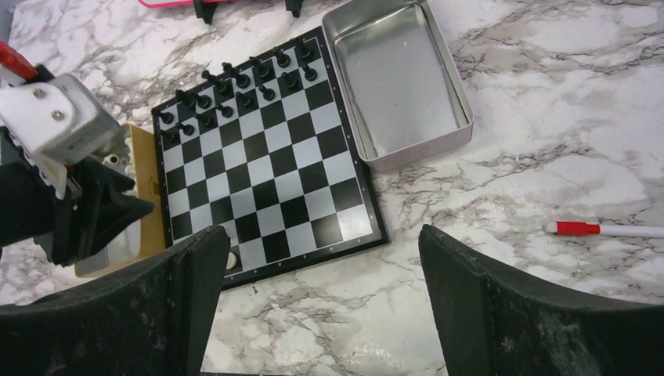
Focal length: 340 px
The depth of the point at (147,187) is 44 centimeters.
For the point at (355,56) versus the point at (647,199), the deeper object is the point at (355,56).
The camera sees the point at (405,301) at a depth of 34 centimeters.
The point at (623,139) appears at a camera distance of 31 centimeters.
